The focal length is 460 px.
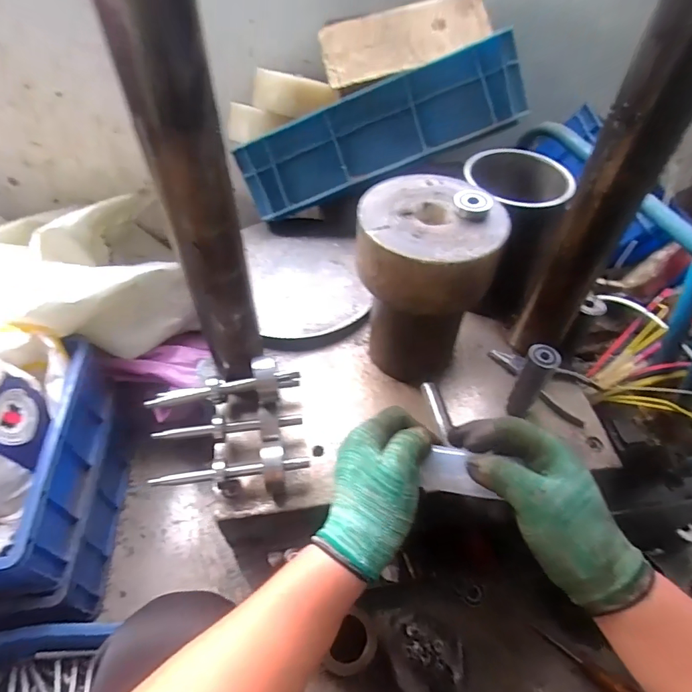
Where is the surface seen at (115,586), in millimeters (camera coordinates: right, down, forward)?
(-417, 435, 832)

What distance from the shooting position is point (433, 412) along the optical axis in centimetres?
54.7

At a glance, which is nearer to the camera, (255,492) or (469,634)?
(255,492)

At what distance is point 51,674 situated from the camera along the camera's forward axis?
0.68 metres

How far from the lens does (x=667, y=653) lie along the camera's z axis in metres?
0.30

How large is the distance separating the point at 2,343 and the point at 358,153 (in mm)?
685

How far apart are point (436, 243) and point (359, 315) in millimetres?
225

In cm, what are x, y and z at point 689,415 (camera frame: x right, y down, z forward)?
(45.2, 9.2, 60.5)

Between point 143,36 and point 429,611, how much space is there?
873mm

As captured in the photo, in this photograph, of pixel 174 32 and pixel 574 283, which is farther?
pixel 574 283

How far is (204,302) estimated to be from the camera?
1.545 ft

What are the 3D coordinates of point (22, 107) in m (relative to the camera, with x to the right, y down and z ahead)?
(-0.574, -0.423, 0.816)

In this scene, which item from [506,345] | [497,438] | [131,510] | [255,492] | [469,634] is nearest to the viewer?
[497,438]

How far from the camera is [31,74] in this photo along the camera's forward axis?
78.8 centimetres

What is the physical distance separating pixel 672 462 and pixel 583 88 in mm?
638

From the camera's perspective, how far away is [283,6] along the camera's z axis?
77.8cm

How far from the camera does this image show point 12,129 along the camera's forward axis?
0.84 meters

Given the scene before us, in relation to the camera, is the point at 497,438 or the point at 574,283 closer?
the point at 497,438

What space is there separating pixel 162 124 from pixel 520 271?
1.584 feet

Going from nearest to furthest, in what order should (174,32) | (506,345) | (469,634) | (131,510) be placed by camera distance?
(174,32) < (506,345) < (469,634) < (131,510)

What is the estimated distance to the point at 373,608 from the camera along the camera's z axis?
31.89 inches

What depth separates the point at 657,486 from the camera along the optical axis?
68.1cm

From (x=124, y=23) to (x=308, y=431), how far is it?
41.3 cm
